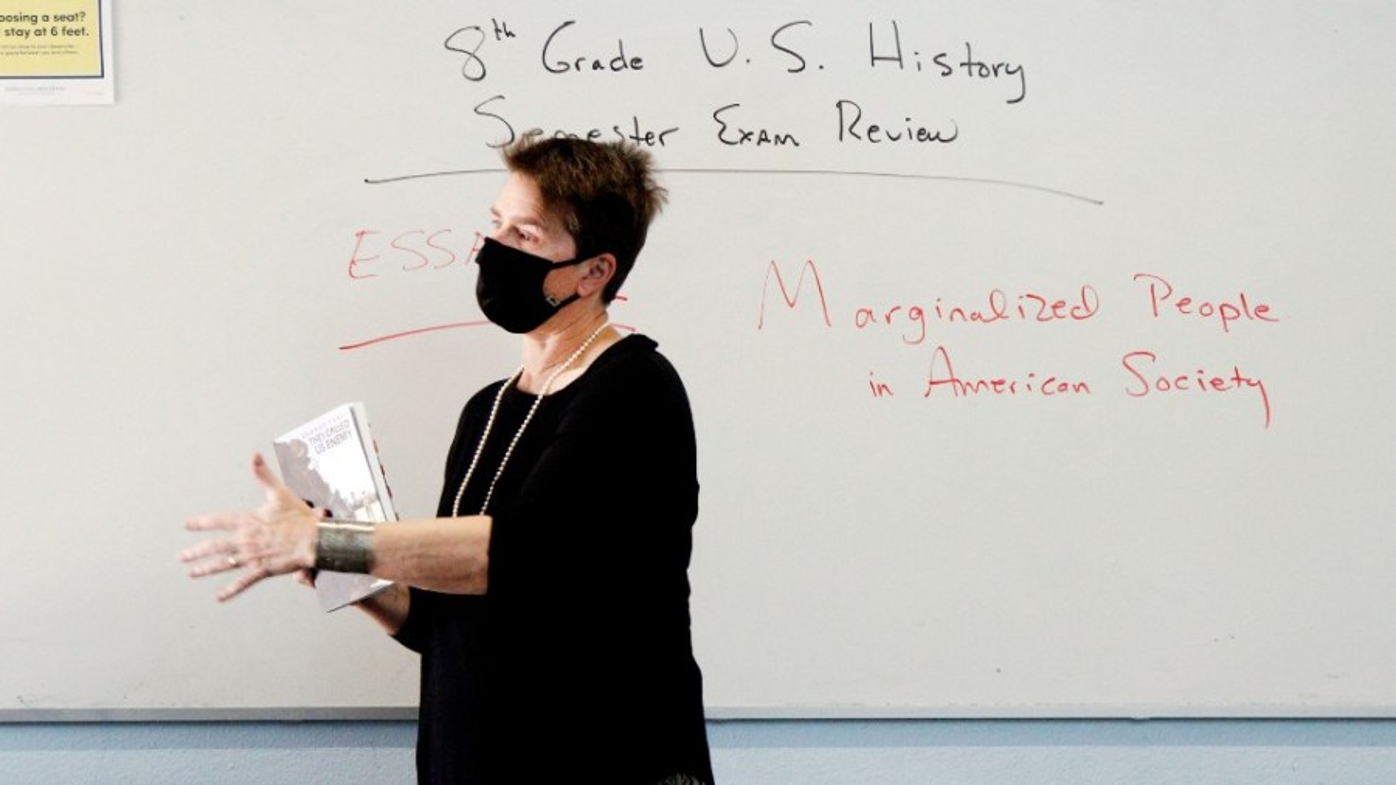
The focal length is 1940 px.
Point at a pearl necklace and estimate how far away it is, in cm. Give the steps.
Position in the image: (520, 425)
Edge pixels: (452, 515), (602, 323)
Apparent span = √((602 - 452)² + (515 - 323)²) = 244 px
Real span ≈ 26.4 cm
Distance = focal length · real span / apparent span = 1940 · 26.4 / 244 = 209.9 cm
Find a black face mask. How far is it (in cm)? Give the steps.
Position in the image: (515, 286)
Edge pixels: (476, 253), (551, 315)
Apparent span = √((551 - 476)² + (315 - 253)²) = 97 px
Real span ≈ 10.5 cm
Distance = focal length · real span / apparent span = 1940 · 10.5 / 97 = 210.0 cm
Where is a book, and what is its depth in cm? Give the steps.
Position in the image: (338, 486)
Edge pixels: (326, 411), (355, 601)
Apparent span = √((355 - 326)² + (601 - 411)²) = 192 px
Real span ≈ 20.4 cm
Distance = focal length · real span / apparent span = 1940 · 20.4 / 192 = 206.1 cm
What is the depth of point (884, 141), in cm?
256.3
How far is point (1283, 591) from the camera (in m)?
2.574
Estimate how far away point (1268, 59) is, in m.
2.558
